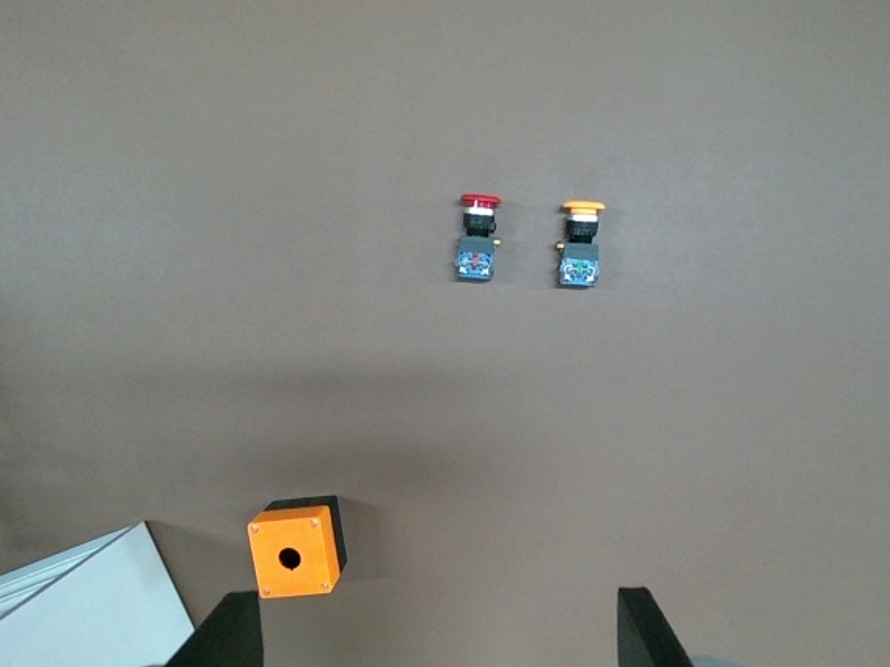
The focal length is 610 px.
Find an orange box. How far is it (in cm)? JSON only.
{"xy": [295, 537], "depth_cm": 57.6}
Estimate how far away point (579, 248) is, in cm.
56.1
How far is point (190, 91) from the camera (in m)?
0.574
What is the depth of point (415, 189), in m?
0.582
